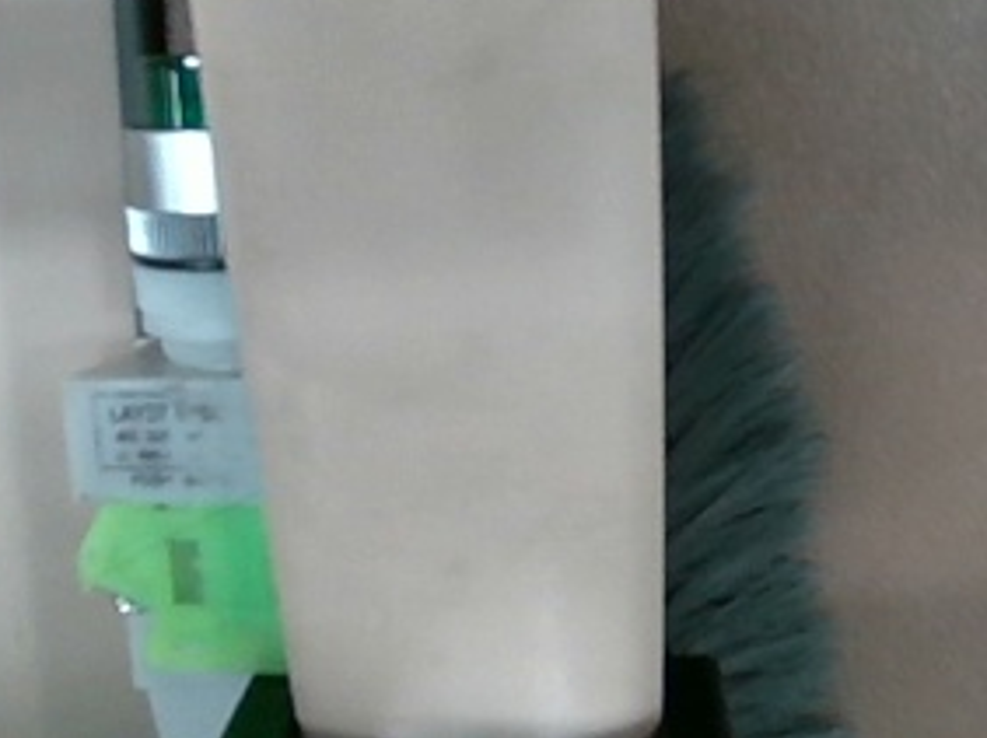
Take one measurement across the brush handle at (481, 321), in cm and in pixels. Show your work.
Actual span: about 3.8 cm
Edge pixels: (244, 332), (664, 314)
Span in the image = sqrt((664 - 244)^2 + (332 - 314)^2) = 420 px
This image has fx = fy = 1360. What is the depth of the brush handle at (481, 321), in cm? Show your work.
Depth = focal length * actual span / span in the image = 1360 * 3.8 / 420 = 12.3 cm
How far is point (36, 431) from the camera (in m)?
0.177
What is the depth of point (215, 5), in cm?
11.3
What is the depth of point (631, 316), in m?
0.123
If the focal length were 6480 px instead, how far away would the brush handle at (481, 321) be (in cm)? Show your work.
Depth = focal length * actual span / span in the image = 6480 * 3.8 / 420 = 58.6 cm
